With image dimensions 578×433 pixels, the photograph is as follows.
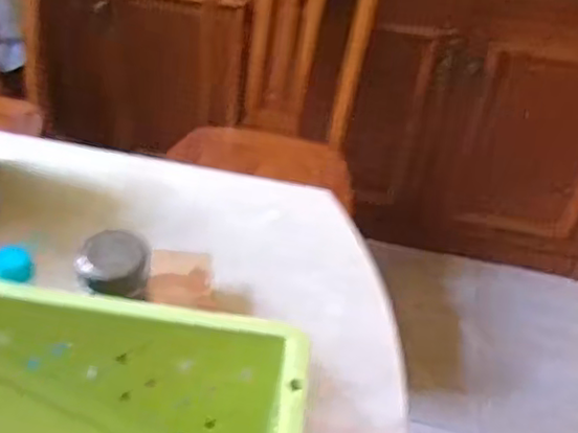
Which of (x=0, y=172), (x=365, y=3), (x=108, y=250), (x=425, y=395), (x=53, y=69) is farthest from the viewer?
(x=425, y=395)

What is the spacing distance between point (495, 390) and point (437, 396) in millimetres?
169

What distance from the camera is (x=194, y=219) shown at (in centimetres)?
101.4

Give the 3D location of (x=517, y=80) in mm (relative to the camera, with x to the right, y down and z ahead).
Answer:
(579, -346, 1787)

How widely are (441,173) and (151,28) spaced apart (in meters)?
0.867

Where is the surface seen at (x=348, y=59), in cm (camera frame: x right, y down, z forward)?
(14.0, -37.4, 165.8)

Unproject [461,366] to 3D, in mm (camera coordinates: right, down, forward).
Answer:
(495, 433, 2023)

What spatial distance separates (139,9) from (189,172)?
34.15 inches

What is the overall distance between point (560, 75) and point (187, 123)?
0.952 meters

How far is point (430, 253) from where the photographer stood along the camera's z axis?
2.029 metres

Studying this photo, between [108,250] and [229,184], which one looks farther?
[229,184]

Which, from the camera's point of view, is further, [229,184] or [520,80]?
[520,80]

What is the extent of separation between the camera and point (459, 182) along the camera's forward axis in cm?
194.5

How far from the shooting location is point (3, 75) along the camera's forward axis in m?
1.854

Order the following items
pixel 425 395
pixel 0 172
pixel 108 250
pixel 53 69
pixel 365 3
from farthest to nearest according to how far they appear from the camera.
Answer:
1. pixel 425 395
2. pixel 53 69
3. pixel 365 3
4. pixel 0 172
5. pixel 108 250

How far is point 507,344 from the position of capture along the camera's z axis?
2040 millimetres

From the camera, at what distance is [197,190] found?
40.34 inches

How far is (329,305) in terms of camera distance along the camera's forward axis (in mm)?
929

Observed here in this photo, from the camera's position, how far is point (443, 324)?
2036mm

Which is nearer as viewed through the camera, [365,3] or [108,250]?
[108,250]

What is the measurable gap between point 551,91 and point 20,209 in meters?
1.353

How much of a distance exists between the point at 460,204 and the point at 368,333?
3.813 ft

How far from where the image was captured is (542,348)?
205.2cm
